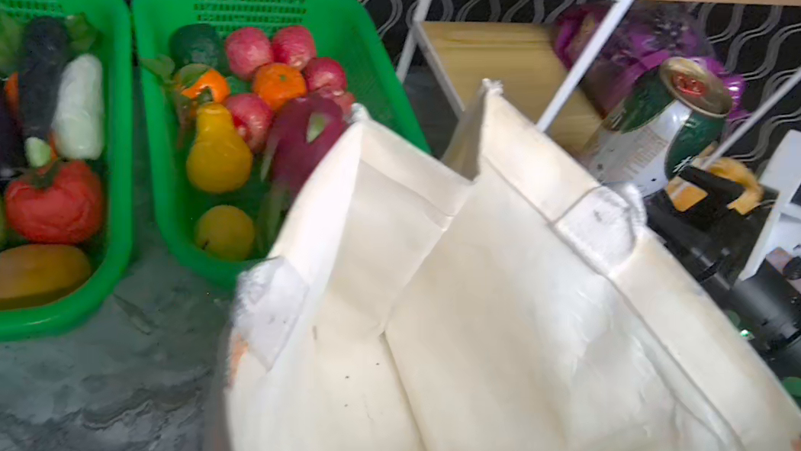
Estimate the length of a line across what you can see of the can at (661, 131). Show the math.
Actual size: about 5.8 cm
Edges: (627, 99), (691, 160)
Apparent size = sqrt((691 - 627)^2 + (160 - 99)^2) = 88 px
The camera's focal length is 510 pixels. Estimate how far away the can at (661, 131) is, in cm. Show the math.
Depth = focal length * actual size / apparent size = 510 * 5.8 / 88 = 33.6 cm
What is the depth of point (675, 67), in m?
0.354
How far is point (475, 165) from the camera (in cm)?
29.1
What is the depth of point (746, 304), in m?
0.355
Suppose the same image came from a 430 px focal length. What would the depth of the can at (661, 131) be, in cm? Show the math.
Depth = focal length * actual size / apparent size = 430 * 5.8 / 88 = 28.3 cm
